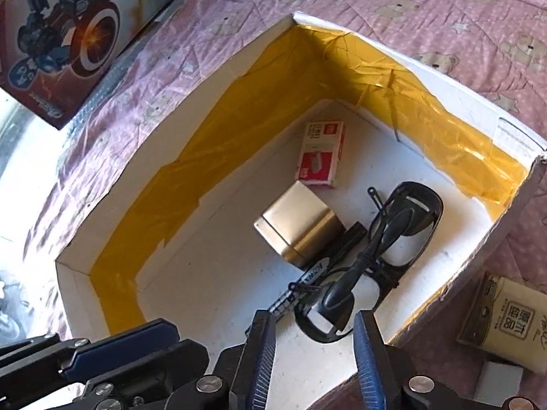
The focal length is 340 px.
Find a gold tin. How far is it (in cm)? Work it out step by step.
Pixel: (301, 221)
Edge pixels: (273, 249), (323, 202)
Size in pixels = sqrt((323 - 273)**2 + (249 - 202)**2) = 69 px
Real size ~ 5.2 cm
Distance from the camera = focal length * real size / size in pixels = 340 * 5.2 / 69 = 25.6 cm
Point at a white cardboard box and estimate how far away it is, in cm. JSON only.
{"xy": [511, 128], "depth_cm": 15.0}
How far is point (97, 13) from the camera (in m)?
0.479
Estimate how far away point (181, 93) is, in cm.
45.1
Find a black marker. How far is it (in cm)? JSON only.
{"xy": [309, 281], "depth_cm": 27.1}
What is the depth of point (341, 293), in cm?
24.0
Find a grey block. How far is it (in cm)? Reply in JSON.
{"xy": [498, 379], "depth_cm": 19.4}
